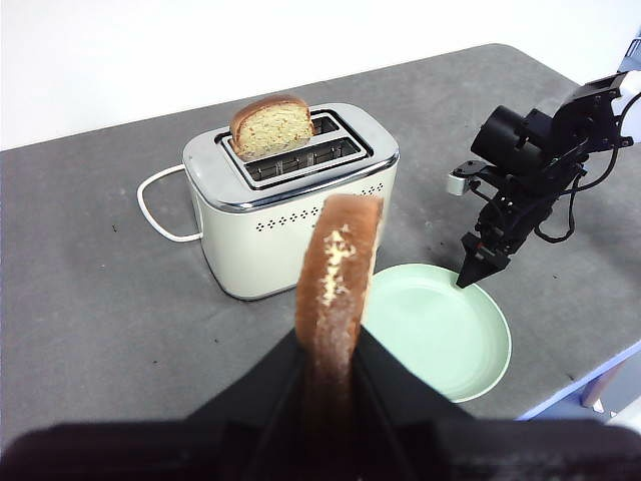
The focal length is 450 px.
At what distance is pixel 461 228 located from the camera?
2.353ft

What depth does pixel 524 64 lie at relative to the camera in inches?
43.60

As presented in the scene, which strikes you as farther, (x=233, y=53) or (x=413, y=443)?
(x=233, y=53)

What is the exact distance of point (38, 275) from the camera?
0.621m

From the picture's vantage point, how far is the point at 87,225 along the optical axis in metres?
0.685

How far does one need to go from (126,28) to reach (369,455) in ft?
2.811

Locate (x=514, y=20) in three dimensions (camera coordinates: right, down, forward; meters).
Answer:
(0.479, -0.569, 1.178)

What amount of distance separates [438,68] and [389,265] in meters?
0.632

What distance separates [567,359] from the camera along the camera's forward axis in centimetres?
56.9

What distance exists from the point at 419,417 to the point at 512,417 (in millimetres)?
507

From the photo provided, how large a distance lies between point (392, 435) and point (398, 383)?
0.050ft

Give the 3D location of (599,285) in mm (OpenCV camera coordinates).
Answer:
(387, 63, 653)

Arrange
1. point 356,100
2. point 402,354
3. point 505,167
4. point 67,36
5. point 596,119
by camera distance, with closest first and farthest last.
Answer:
point 596,119 < point 505,167 < point 402,354 < point 67,36 < point 356,100

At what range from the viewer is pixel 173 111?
2.986 ft

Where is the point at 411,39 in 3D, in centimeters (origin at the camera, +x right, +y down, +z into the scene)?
(19.3, -47.0, 106.4)

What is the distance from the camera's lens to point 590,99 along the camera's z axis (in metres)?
0.441

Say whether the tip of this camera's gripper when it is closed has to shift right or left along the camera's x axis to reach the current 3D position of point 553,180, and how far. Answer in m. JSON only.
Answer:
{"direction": "right", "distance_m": 0.240}

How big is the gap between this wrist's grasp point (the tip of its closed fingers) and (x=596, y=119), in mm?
433

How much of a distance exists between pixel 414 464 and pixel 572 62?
1.662 metres

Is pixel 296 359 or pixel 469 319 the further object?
pixel 469 319

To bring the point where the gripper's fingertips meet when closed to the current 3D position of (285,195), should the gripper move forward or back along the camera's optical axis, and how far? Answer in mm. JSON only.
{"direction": "forward", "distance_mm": 348}

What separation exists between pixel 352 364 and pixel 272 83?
3.120 feet

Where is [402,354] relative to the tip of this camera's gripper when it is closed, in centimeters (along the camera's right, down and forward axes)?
(9.0, 11.0, 42.0)

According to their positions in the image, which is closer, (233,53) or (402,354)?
(402,354)

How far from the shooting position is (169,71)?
853 millimetres

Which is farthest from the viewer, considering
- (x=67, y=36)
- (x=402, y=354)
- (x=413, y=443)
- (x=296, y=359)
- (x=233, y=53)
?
(x=233, y=53)

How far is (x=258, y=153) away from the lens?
1.757ft
